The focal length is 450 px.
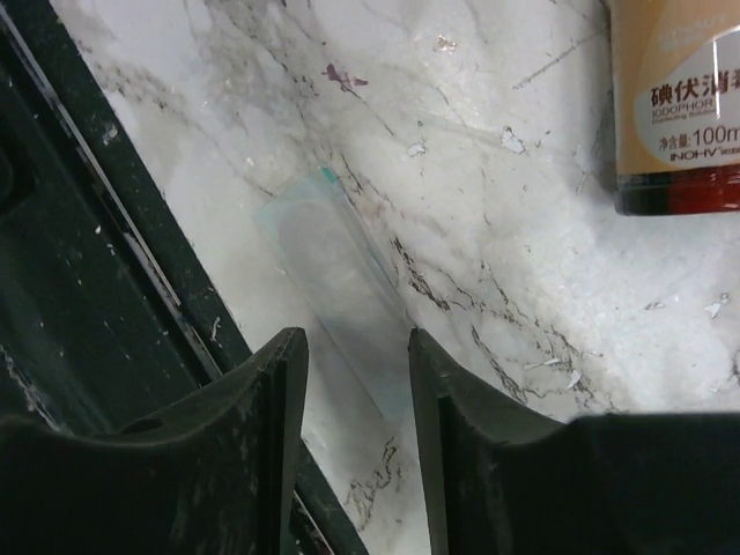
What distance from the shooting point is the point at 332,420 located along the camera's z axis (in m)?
0.170

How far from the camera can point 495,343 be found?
0.158 metres

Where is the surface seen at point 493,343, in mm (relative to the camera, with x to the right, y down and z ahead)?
(42, 22, 158)

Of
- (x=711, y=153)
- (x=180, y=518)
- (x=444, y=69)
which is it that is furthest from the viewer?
(x=444, y=69)

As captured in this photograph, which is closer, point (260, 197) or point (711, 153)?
point (711, 153)

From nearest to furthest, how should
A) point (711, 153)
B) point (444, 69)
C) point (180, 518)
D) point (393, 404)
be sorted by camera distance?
point (180, 518) < point (711, 153) < point (444, 69) < point (393, 404)

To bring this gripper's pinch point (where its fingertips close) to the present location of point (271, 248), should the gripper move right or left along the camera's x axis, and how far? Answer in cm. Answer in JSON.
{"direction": "left", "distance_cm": 3.0}

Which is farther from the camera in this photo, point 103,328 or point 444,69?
point 103,328

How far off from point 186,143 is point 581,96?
0.132 meters

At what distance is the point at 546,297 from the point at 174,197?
5.31 inches

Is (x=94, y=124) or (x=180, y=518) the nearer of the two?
(x=180, y=518)

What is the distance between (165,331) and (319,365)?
0.061 m

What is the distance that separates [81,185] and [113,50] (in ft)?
0.165

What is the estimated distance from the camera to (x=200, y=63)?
15.2 centimetres

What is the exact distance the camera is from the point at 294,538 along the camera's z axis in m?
0.183

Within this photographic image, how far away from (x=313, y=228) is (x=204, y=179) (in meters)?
0.043

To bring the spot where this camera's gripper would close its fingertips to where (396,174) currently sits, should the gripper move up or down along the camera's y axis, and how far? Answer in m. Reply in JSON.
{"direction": "up", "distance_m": 0.055}

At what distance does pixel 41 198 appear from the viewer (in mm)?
168

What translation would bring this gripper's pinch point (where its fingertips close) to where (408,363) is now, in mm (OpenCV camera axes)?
(18, 10, 13)

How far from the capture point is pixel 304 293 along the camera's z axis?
0.532ft

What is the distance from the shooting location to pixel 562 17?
138mm

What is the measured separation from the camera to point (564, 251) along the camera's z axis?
150 mm

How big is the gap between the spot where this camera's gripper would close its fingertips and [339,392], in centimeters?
2.9

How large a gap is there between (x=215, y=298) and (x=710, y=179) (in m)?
0.156

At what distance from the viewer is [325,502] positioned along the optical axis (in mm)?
177

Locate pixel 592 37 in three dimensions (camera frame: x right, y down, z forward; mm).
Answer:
(67, -75, 138)

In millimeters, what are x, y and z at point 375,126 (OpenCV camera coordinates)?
(1, -51, 150)
